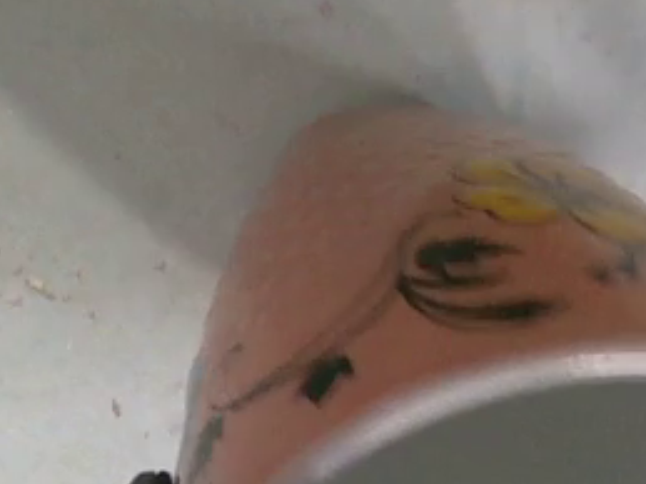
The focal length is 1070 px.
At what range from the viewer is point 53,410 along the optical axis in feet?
0.701

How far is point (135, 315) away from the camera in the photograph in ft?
0.685

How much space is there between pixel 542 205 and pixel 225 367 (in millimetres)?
40

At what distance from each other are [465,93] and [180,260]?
0.061 meters

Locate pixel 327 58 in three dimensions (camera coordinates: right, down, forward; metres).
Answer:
(0.000, -0.032, 0.198)

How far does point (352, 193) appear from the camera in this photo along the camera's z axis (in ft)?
0.448

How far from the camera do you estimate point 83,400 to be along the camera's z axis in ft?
0.701

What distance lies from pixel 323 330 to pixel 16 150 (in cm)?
10.8

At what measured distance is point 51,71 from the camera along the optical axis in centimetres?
19.5

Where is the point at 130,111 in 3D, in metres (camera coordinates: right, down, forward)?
(-0.036, -0.024, 0.198)

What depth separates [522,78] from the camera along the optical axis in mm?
201

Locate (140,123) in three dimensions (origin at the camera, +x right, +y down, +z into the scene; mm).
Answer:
(-34, -21, 199)

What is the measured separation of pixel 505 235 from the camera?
0.115 m

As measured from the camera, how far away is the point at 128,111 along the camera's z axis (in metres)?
0.198

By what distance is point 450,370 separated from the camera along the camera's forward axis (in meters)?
0.096
